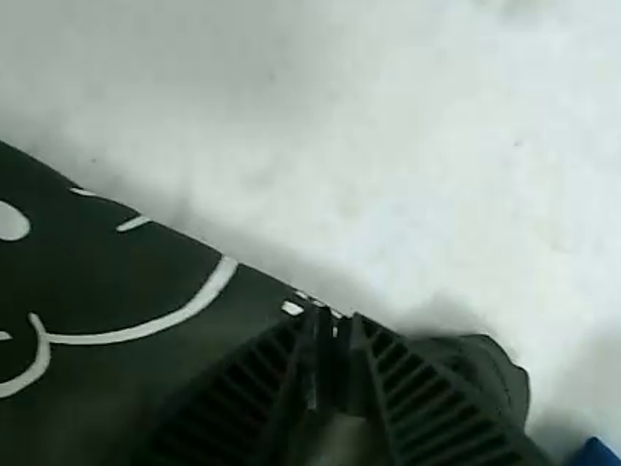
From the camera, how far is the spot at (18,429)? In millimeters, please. That's 178 mm.
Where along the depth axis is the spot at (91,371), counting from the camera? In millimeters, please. Close to 176 mm.
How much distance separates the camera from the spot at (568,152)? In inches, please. 7.2 in.
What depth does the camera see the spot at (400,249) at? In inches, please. Approximately 7.3 in.
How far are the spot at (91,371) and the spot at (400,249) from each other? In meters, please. Approximately 0.088 m.
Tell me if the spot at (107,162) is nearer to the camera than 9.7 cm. no
